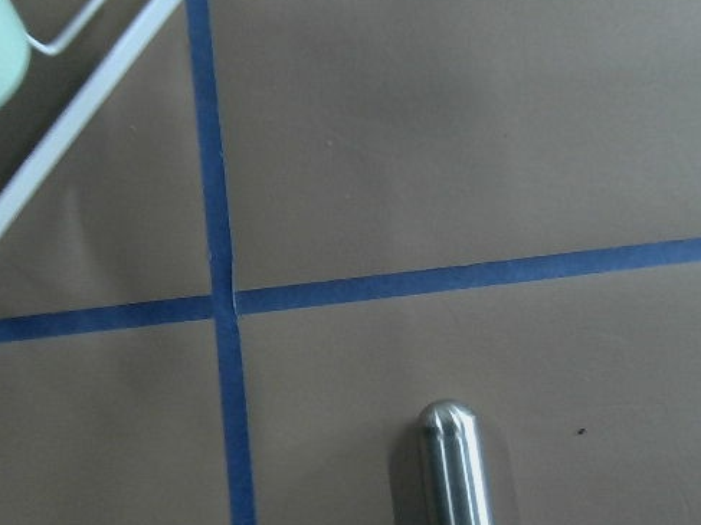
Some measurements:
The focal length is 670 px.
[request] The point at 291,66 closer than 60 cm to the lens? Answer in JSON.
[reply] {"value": true}
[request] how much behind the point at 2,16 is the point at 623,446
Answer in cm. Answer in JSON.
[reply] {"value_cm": 5.5}
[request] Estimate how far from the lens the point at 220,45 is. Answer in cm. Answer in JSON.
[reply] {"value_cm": 29.0}
